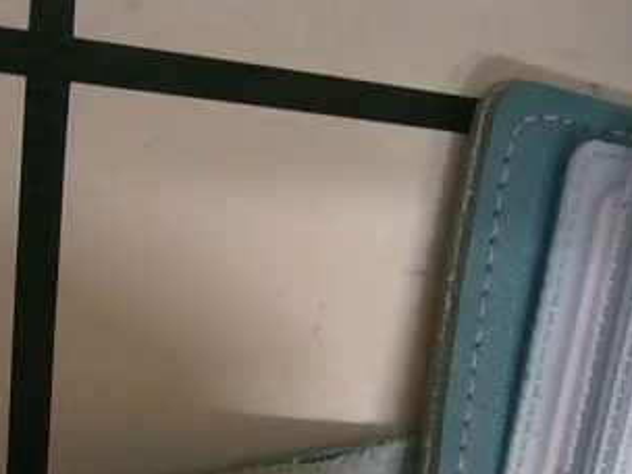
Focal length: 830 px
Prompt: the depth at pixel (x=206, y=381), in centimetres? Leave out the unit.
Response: 8.4

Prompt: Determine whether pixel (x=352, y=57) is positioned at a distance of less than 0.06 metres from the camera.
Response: No.

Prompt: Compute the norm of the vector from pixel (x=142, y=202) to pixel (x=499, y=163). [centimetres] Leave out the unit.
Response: 4.0

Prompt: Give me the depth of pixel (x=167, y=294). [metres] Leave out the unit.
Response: 0.081

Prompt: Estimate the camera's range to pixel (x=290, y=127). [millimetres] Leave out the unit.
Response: 85

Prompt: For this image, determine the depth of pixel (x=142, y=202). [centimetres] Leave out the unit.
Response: 7.9

